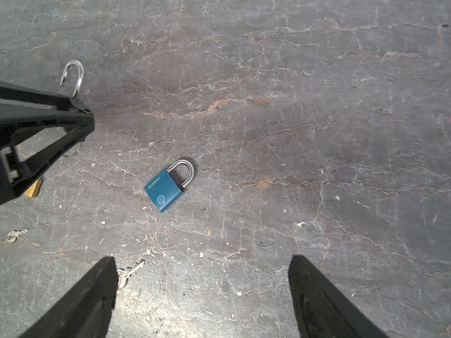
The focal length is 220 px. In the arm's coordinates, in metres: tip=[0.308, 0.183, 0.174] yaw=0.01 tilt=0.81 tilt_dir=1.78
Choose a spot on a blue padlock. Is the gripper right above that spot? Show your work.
Blue padlock: at (161, 189)
Spot straight below the gripper: (231, 244)
Offset right in the image: about -0.078 m
Offset up in the image: about 0.058 m
Image right, in the arm's axes = (cos(yaw), sin(yaw)) = (cos(0.01), sin(0.01)) = (1.000, 0.010)
Image up, in the arm's axes = (-sin(yaw), cos(yaw)) = (-0.010, 1.000)
Move = offset right * image right + offset up * image up = -0.078 * (1.000, 0.010) + 0.058 * (-0.010, 1.000) = (-0.079, 0.057) m
Goal = tip + move = (0.308, 0.183) + (-0.079, 0.057) = (0.229, 0.240) m
Length of the move = sqrt((-0.079)^2 + 0.057^2) = 0.097 m
Lined up (within 0.02 m)? 0.097 >= 0.02, so no
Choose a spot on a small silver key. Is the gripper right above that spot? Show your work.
Small silver key: at (15, 232)
Spot straight below the gripper: (231, 244)
Offset right in the image: about -0.297 m
Offset up in the image: about 0.012 m
Image right, in the arm's axes = (cos(yaw), sin(yaw)) = (cos(0.01), sin(0.01)) = (1.000, 0.010)
Image up, in the arm's axes = (-sin(yaw), cos(yaw)) = (-0.010, 1.000)
Move = offset right * image right + offset up * image up = -0.297 * (1.000, 0.010) + 0.012 * (-0.010, 1.000) = (-0.297, 0.009) m
Goal = tip + move = (0.308, 0.183) + (-0.297, 0.009) = (0.011, 0.192) m
Length of the move = sqrt((-0.297)^2 + 0.009^2) = 0.297 m
Lined up (within 0.02 m)? 0.297 >= 0.02, so no
